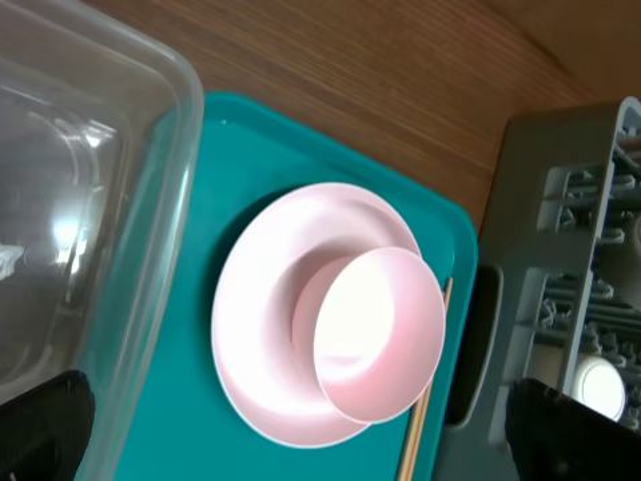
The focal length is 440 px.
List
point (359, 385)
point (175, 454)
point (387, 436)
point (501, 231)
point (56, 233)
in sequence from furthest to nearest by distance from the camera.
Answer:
point (501, 231), point (387, 436), point (359, 385), point (175, 454), point (56, 233)

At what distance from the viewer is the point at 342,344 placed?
335 mm

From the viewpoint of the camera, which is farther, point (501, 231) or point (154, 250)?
point (501, 231)

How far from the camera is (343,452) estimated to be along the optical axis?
34.2 centimetres

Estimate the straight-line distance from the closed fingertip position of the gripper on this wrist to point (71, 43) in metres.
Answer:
0.157

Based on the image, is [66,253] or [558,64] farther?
[558,64]

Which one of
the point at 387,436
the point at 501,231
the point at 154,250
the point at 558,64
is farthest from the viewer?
the point at 558,64

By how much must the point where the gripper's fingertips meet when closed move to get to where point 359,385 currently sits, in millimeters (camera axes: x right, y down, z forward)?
(35, 78, 240)

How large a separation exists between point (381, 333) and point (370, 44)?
0.233m

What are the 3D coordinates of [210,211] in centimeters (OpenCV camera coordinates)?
(-7.1, -1.9, 27.8)

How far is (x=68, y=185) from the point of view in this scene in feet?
0.753

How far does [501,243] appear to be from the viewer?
40.5cm

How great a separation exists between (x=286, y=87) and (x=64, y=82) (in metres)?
0.144

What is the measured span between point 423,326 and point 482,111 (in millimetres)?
234

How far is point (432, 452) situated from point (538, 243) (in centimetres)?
20.5

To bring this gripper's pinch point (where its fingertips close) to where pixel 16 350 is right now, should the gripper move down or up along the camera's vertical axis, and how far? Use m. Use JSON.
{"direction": "down", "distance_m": 0.024}

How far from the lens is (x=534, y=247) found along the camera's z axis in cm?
38.3

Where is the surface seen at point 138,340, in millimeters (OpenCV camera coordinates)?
(-67, 37, 156)

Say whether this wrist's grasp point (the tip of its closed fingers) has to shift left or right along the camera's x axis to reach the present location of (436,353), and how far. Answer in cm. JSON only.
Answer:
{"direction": "right", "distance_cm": 9.1}

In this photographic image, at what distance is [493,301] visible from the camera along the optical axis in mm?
397

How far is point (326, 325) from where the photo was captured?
326 mm

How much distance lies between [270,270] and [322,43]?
0.175 metres

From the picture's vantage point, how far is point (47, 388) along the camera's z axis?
0.078 m

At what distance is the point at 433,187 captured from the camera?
0.398 meters

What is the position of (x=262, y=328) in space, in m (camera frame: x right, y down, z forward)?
(-0.040, 0.060, 0.295)

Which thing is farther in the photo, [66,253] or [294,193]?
[294,193]

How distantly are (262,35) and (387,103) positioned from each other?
120mm
